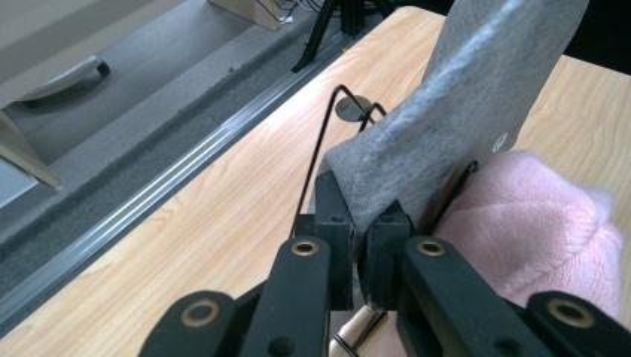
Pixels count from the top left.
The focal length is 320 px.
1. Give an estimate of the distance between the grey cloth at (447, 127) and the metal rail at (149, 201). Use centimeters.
Roughly 117.8 cm.
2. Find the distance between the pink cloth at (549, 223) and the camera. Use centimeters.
11.9 cm.
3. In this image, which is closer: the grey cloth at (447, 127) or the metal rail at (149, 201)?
Looks like the grey cloth.
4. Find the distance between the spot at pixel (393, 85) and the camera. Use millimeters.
I'd estimate 445 mm.
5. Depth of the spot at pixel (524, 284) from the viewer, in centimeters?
Maybe 12.2 cm.
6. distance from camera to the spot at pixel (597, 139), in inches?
Around 14.2 in.
